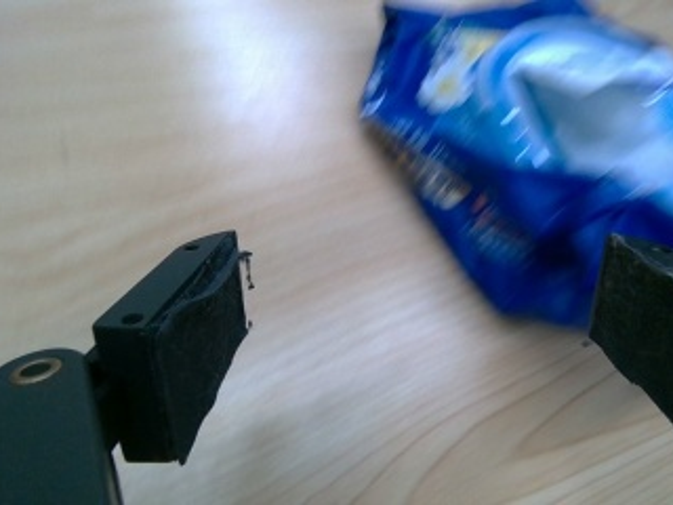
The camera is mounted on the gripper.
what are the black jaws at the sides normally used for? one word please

gripping

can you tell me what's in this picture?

a shiny blue plastic packet lies on a light wood-grain surface, with two black gripper jaws at the left and right edges.

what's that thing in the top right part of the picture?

a blue plastic packet

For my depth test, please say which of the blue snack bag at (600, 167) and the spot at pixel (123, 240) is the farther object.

The farther one is the spot at pixel (123, 240).

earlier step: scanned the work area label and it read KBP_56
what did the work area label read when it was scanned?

KBP_56

